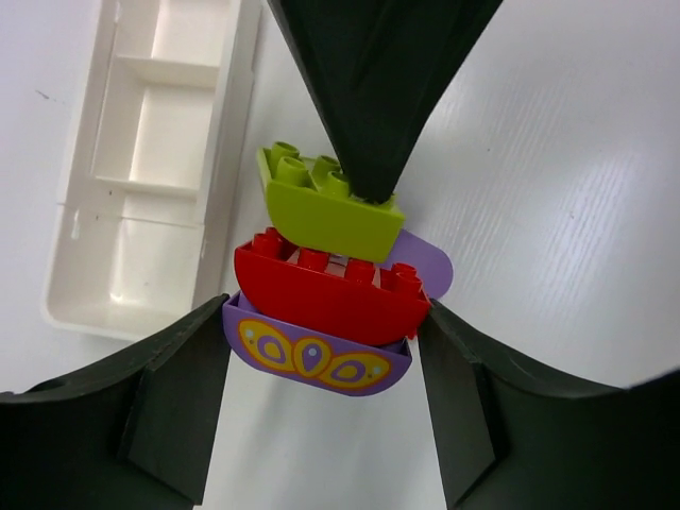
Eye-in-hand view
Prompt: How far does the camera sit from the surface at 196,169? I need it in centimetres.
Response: approx. 31.6 centimetres

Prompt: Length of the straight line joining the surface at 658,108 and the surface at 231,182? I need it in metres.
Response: approx. 0.314 metres

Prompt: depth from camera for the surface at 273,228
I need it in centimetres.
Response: approx. 13.7 centimetres

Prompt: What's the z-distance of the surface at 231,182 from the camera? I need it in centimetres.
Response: approx. 29.9 centimetres

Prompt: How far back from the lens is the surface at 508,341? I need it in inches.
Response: approx. 11.7 inches

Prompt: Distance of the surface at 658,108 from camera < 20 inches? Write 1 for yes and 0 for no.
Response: 1

